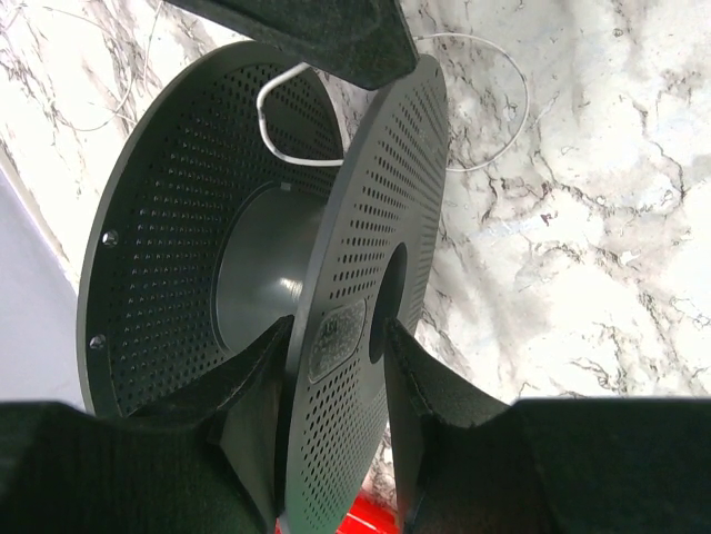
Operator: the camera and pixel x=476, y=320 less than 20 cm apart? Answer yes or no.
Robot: No.
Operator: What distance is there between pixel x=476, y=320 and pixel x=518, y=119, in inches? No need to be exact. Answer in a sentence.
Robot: The real-world distance between pixel x=476, y=320 and pixel x=518, y=119 is approximately 5 in.
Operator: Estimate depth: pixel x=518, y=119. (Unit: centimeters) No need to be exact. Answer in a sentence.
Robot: Pixel x=518, y=119 appears at a camera distance of 23 cm.
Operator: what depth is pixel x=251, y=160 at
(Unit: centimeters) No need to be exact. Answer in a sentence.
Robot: The range from the camera to pixel x=251, y=160 is 20 cm.
